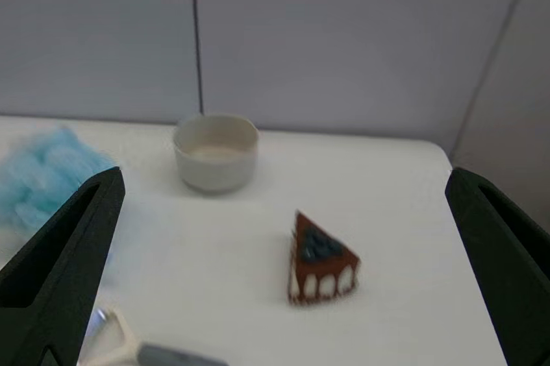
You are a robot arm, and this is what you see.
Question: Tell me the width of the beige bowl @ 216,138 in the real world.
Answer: 10.1 centimetres

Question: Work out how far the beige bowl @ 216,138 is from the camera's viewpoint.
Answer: 59.7 centimetres

